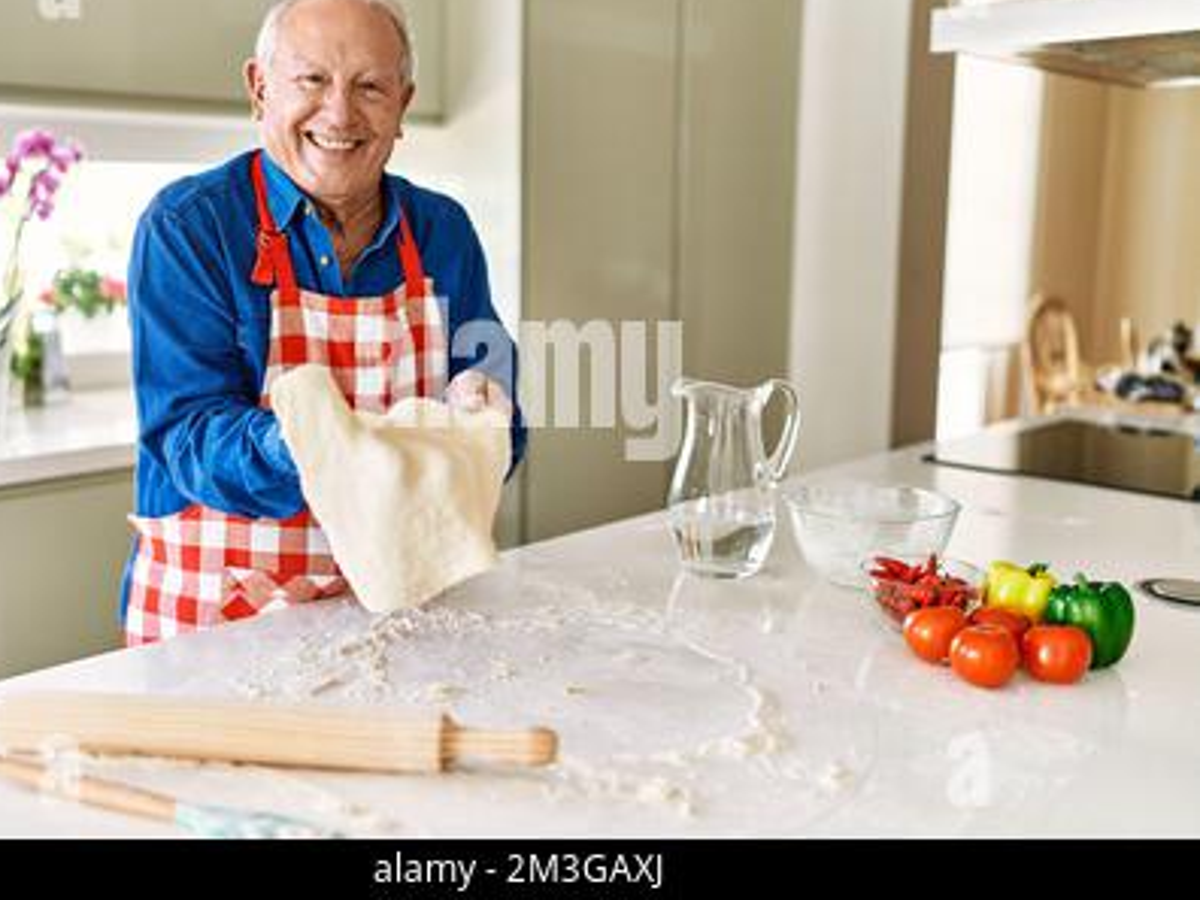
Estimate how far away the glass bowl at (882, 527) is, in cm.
141.2
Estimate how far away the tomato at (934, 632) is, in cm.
120.3
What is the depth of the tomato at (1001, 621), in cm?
120.3
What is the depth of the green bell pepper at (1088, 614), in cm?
120.4
